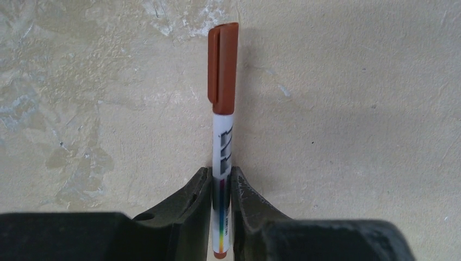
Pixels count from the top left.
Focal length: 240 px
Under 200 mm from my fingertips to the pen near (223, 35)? yes
